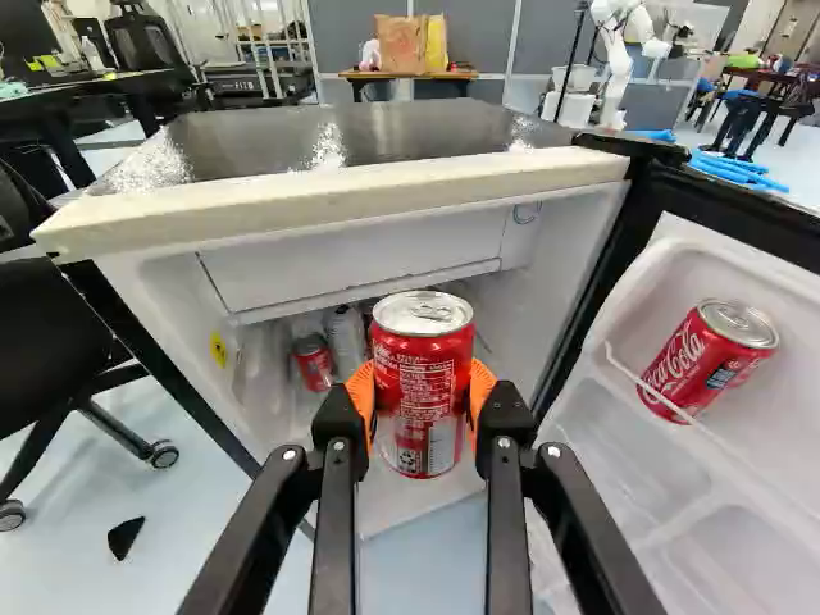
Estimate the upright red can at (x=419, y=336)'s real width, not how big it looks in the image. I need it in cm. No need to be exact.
5 centimeters
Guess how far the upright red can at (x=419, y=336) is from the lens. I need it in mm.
144 millimeters
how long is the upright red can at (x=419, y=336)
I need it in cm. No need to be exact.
11 centimeters
